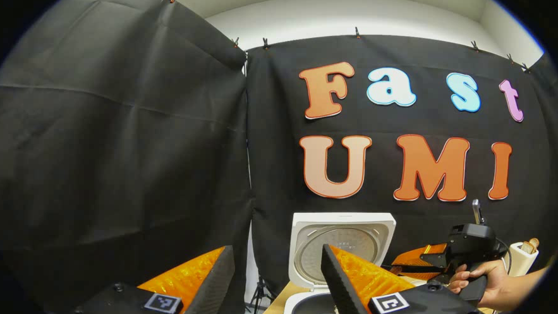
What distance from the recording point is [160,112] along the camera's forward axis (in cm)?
49.8

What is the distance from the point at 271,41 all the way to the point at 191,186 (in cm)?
104.9

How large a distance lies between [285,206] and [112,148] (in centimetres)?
75.7

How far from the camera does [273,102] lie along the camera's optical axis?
97.1cm

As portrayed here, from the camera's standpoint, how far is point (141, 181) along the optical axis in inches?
16.70

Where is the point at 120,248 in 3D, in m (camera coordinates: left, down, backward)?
(0.379, 0.243, -0.323)

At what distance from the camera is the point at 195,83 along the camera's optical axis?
0.647 m

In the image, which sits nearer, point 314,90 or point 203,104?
point 203,104

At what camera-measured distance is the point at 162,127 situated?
50.1cm

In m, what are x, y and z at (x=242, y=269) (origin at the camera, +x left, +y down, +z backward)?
(0.190, 0.676, -0.908)

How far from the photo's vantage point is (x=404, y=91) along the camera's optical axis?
0.741 meters

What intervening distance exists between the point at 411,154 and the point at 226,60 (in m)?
0.962

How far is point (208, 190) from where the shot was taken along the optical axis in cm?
68.9

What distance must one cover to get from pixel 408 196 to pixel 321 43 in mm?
953

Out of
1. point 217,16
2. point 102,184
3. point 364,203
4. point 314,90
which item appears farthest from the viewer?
point 217,16

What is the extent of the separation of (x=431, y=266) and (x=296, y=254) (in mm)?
265

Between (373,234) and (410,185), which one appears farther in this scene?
(410,185)

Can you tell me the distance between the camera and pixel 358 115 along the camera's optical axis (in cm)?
81.8

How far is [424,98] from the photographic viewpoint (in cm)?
69.9

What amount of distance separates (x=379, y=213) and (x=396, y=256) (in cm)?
57.1

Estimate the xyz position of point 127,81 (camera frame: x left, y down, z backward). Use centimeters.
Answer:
(38.5, -22.7, -37.5)

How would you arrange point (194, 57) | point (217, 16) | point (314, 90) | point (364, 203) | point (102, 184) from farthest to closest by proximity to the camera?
point (217, 16) → point (314, 90) → point (364, 203) → point (194, 57) → point (102, 184)

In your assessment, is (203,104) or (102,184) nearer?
(102,184)
